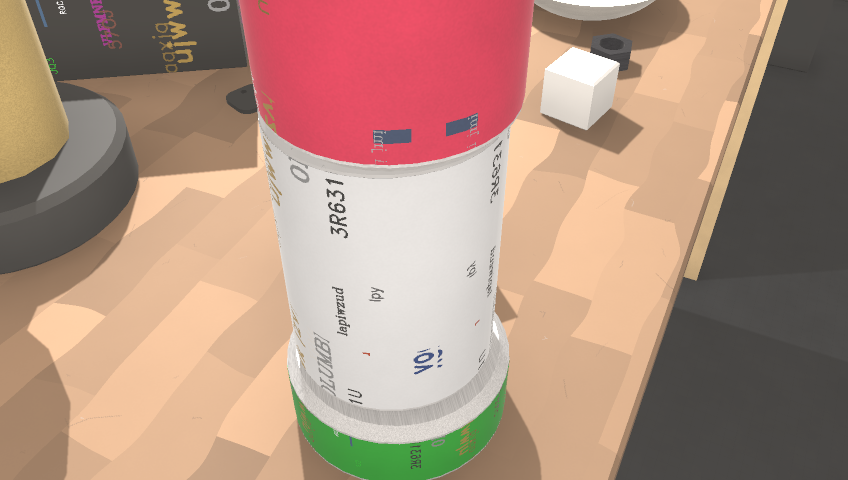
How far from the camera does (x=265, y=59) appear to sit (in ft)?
0.615

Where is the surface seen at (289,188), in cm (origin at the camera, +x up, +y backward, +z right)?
(1.4, -22.0, -3.7)

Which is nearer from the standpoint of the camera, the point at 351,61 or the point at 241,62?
the point at 351,61

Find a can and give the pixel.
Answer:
(389, 271)

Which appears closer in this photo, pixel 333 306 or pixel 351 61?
pixel 351 61

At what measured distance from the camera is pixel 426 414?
276mm

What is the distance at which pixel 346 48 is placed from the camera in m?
0.172

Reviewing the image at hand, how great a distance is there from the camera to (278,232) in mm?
248

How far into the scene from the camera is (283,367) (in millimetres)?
336

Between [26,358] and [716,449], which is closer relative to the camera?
[26,358]

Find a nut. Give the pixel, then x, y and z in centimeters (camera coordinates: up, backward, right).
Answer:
[613,48], at (12.7, -52.7, 12.6)

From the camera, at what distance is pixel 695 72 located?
516 mm

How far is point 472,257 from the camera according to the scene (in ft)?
0.781

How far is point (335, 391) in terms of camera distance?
0.898 ft

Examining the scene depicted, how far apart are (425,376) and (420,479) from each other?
0.165 ft

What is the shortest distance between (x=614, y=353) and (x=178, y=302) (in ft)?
0.647

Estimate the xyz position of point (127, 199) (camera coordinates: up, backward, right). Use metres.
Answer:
(0.021, -0.410, -0.153)

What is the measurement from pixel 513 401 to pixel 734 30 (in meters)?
0.367

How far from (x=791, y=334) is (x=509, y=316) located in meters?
0.983
